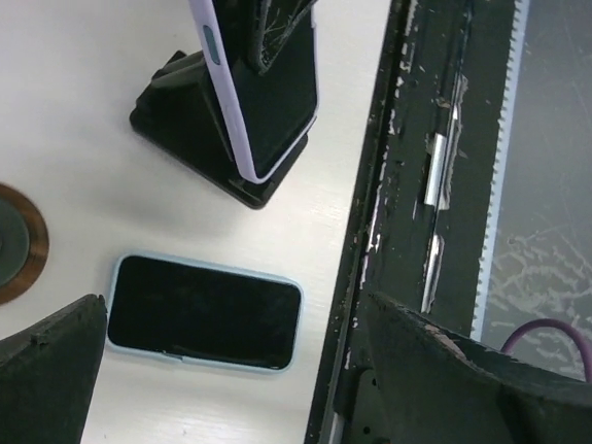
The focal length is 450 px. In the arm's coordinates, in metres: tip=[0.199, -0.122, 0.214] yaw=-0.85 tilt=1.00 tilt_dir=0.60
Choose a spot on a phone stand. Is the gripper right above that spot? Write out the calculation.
Phone stand: pixel (177, 118)
Going straight down, the gripper lands at: (193, 300)
Gap right in the image ≈ -0.015 m
Gap up in the image ≈ 0.127 m
Image right, in the arm's axes = (cos(yaw), sin(yaw)) = (cos(-0.85), sin(-0.85)) = (0.660, -0.751)
Image up, in the arm's axes = (-sin(yaw), cos(yaw)) = (0.751, 0.660)
Move = gap right × image right + gap up × image up = -0.015 × (0.660, -0.751) + 0.127 × (0.751, 0.660) = (0.085, 0.095) m
New position = tip + move = (0.199, -0.122) + (0.085, 0.095) = (0.284, -0.027) m
Distance to move = √(0.085² + 0.095²) = 0.127 m
Lined up (within 0.02 m)? 0.127 ≥ 0.02, so no
